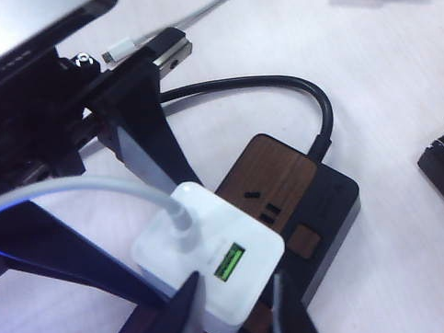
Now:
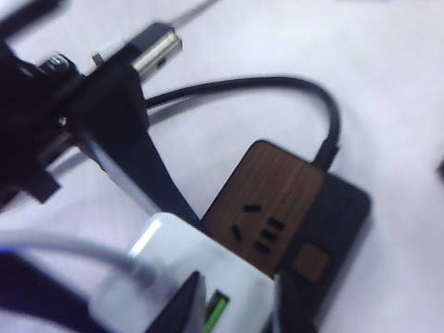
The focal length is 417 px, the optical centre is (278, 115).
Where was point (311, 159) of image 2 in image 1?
[305, 152]
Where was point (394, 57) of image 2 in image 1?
[383, 59]
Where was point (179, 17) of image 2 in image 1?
[184, 19]
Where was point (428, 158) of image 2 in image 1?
[410, 152]
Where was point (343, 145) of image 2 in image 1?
[334, 140]
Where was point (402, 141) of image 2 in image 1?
[388, 136]
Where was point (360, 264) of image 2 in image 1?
[348, 246]
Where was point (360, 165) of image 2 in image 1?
[350, 157]
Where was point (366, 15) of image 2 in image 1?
[358, 19]
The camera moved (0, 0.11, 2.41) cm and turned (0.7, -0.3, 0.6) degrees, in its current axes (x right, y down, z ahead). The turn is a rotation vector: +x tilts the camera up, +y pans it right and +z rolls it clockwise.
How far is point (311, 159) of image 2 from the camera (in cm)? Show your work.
Same point in image 1: (305, 152)
Lens distortion: small
With the camera's turn undone = (305, 152) rotated by (-0.7, 0.3, -0.6) degrees = (308, 157)
Disparity in x = 308 - 311 = -3 px, too small to triangulate
Depth by eye ≈ 25.1 cm
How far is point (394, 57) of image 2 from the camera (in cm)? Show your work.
Same point in image 1: (383, 59)
Lens distortion: small
With the camera's turn undone = (383, 59) rotated by (-0.7, 0.3, -0.6) degrees = (385, 63)
Disparity in x = 385 - 394 = -9 px, too small to triangulate
Depth by eye ≈ 27.4 cm
